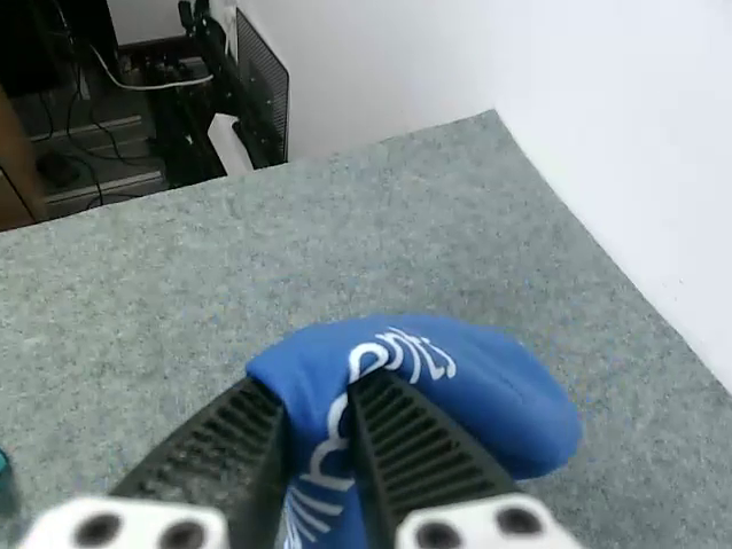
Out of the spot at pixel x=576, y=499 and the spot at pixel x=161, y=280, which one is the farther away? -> spot at pixel x=161, y=280
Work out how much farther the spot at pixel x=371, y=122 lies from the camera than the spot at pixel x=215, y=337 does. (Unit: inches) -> 14.1
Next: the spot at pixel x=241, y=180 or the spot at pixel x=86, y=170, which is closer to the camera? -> spot at pixel x=241, y=180
